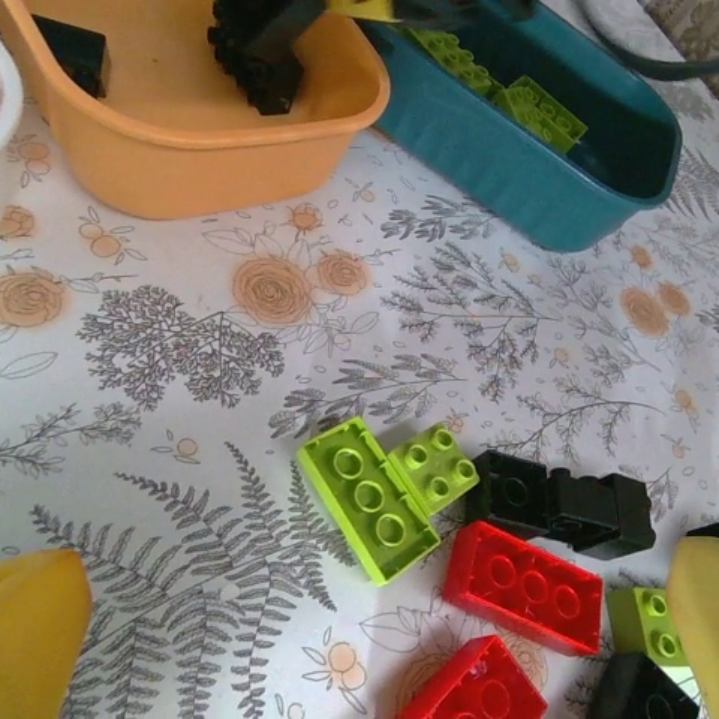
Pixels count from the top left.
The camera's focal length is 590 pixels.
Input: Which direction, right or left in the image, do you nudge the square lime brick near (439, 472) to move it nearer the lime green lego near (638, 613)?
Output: right
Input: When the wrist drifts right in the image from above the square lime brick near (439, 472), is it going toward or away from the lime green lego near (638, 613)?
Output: toward
